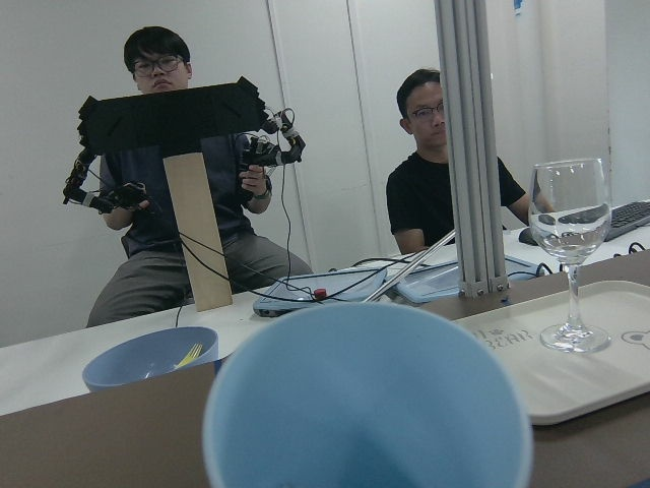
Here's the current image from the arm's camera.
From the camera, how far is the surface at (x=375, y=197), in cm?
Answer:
266.9 centimetres
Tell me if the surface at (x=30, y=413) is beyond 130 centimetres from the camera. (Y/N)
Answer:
N
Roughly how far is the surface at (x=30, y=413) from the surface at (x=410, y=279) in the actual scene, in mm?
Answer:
804 millimetres
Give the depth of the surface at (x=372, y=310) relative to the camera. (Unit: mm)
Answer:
223 millimetres
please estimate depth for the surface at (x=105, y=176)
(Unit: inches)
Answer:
64.7 inches
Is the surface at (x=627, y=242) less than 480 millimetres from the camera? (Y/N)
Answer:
N
